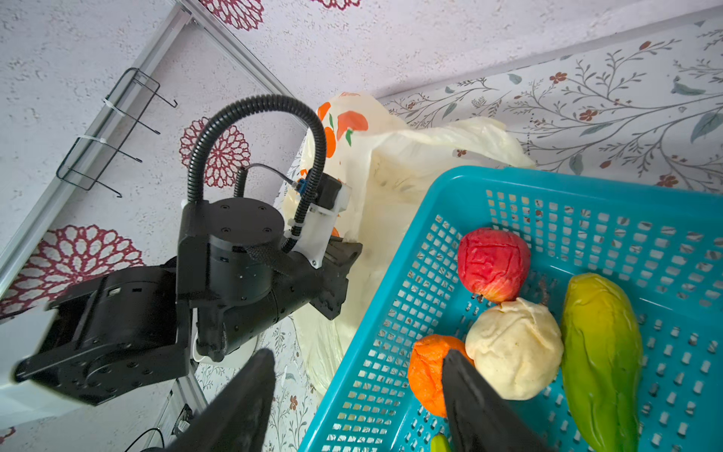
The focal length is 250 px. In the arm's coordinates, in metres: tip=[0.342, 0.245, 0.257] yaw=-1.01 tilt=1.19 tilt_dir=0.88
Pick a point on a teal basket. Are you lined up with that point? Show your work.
Teal basket: at (641, 234)
Spot straight below the gripper: (505, 390)
Error right in the image ≈ 0.132 m
Error up in the image ≈ 0.080 m
Image right, in the arm's axes = (cos(yaw), sin(yaw)) = (cos(-1.01), sin(-1.01)) = (0.532, -0.847)
Image up, in the arm's axes = (-sin(yaw), cos(yaw)) = (0.847, 0.532)
Move = error right × image right + error up × image up = 0.132 × (0.532, -0.847) + 0.080 × (0.847, 0.532) = (0.138, -0.069) m
Target = tip + move = (0.342, 0.245) + (0.138, -0.069) = (0.480, 0.176) m
Distance to move = √(0.138² + (-0.069)²) = 0.154 m
Lined up (within 0.02 m)? 0.154 ≥ 0.02, so no
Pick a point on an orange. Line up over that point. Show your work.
Orange: at (433, 347)
Spot straight below the gripper: (505, 390)
Error right in the image ≈ -0.046 m
Error up in the image ≈ 0.035 m
Image right, in the arm's axes = (cos(yaw), sin(yaw)) = (cos(-1.01), sin(-1.01)) = (0.532, -0.847)
Image up, in the arm's axes = (-sin(yaw), cos(yaw)) = (0.847, 0.532)
Move = error right × image right + error up × image up = -0.046 × (0.532, -0.847) + 0.035 × (0.847, 0.532) = (0.005, 0.058) m
Target = tip + move = (0.342, 0.245) + (0.005, 0.058) = (0.347, 0.303) m
Distance to move = √(0.005² + 0.058²) = 0.058 m
Lined up already (within 0.02 m)? 0.058 ≥ 0.02, so no
